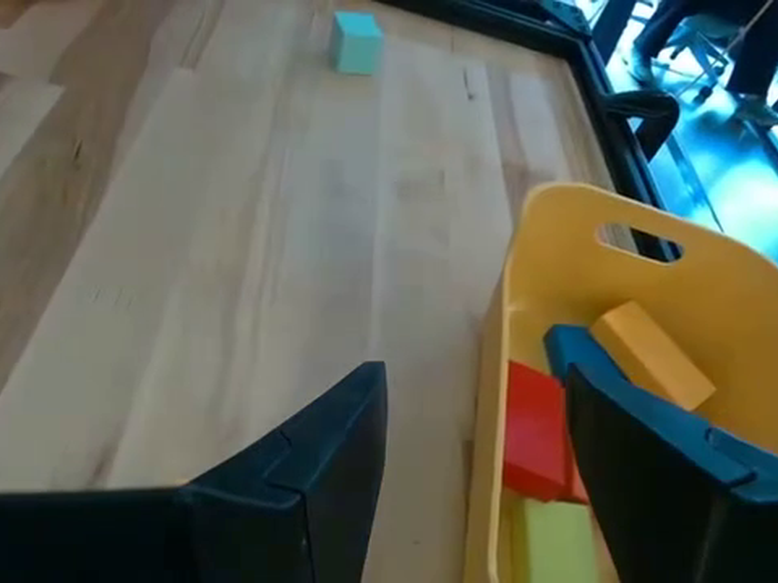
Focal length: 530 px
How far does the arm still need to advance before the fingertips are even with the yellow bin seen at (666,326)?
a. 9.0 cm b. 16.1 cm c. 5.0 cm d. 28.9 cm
b
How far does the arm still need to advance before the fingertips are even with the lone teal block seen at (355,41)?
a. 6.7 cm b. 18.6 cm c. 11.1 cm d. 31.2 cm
d
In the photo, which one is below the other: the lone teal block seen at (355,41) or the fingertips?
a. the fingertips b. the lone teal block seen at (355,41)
a
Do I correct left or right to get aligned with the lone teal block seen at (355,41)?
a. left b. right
a
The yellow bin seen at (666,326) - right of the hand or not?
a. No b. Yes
b
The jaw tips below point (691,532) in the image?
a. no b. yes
a
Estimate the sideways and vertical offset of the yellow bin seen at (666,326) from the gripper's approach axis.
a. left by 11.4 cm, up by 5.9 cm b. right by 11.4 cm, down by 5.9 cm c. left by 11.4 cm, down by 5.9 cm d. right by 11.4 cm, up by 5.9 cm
b
